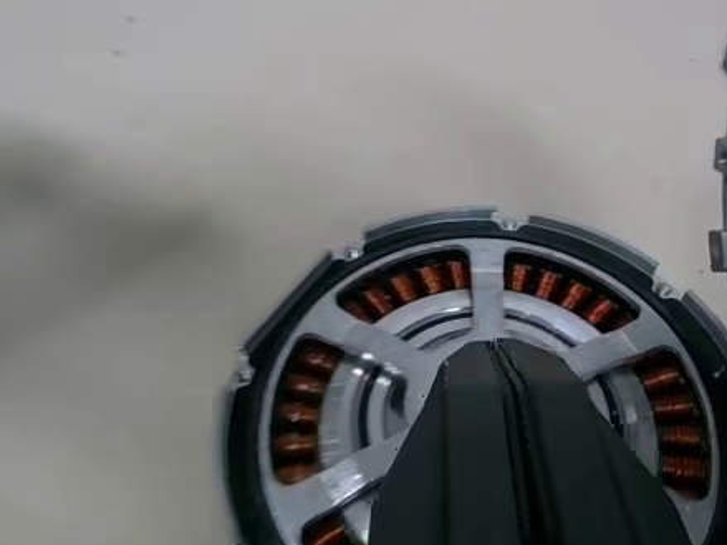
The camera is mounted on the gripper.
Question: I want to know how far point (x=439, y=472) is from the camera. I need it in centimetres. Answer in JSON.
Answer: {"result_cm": 6.6}

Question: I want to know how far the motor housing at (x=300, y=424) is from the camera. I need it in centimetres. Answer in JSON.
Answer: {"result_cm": 11.7}

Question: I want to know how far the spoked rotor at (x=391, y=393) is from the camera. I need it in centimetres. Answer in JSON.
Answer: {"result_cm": 11.8}

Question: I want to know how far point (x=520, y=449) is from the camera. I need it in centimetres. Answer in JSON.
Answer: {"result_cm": 6.8}

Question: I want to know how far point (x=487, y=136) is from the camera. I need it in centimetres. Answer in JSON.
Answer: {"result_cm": 19.0}

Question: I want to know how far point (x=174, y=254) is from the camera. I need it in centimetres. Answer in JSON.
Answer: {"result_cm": 17.1}

